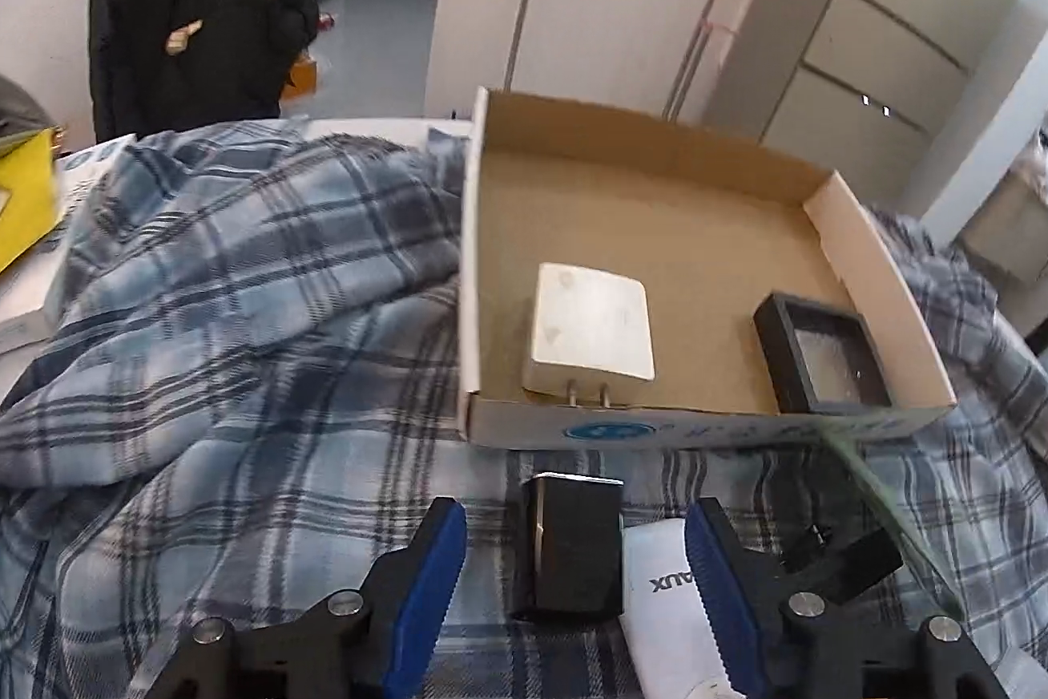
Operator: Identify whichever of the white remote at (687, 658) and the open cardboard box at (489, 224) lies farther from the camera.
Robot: the open cardboard box
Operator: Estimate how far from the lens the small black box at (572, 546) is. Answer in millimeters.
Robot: approximately 132 millimeters
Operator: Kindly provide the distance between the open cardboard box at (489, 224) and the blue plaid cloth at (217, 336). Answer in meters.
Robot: approximately 0.134 meters
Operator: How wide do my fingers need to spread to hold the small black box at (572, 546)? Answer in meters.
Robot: approximately 0.030 meters
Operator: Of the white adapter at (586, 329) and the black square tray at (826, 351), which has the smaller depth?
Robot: the white adapter
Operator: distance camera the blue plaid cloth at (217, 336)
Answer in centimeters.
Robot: approximately 14.8 centimeters
